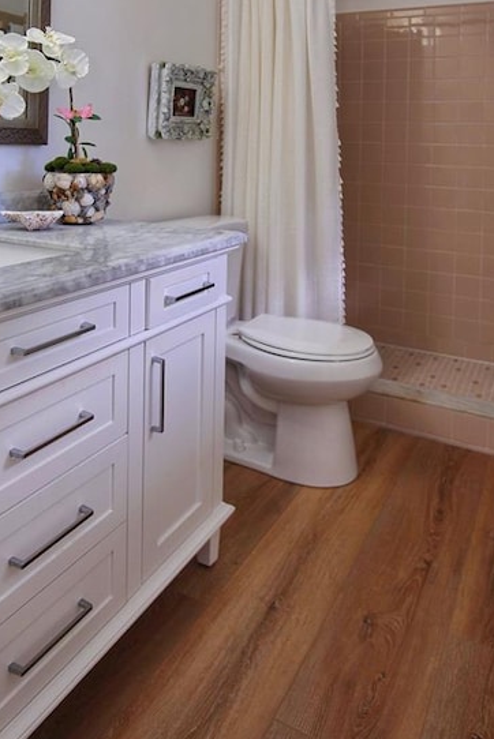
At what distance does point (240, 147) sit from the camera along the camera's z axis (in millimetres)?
2568

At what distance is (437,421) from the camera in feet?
9.09

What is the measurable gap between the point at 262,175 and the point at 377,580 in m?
1.48

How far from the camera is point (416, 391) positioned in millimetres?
2852

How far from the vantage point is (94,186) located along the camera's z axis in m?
1.74

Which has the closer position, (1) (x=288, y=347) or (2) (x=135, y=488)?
(2) (x=135, y=488)

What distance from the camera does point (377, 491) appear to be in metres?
2.39

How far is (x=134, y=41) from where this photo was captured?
209 cm

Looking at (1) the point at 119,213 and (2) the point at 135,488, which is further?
(1) the point at 119,213

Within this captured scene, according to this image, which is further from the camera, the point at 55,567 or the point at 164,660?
the point at 164,660

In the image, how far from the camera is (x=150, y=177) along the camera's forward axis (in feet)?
7.58

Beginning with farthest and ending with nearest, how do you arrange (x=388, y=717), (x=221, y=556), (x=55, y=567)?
(x=221, y=556) → (x=388, y=717) → (x=55, y=567)

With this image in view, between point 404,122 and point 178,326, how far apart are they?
2.19 meters

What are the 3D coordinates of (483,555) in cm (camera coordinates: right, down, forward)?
(67, 51, 206)

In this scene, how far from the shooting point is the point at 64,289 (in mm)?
1099

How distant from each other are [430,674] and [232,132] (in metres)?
1.92

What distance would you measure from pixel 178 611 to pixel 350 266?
7.14ft

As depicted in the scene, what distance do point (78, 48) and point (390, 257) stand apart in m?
1.98

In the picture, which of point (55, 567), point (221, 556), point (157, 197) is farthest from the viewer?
point (157, 197)

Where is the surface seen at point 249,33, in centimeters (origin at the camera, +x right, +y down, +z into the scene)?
(1, -131, 246)

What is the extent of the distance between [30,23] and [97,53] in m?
0.32

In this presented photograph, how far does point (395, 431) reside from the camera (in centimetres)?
286

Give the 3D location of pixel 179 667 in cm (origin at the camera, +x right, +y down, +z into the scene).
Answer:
(-15, 65, 159)
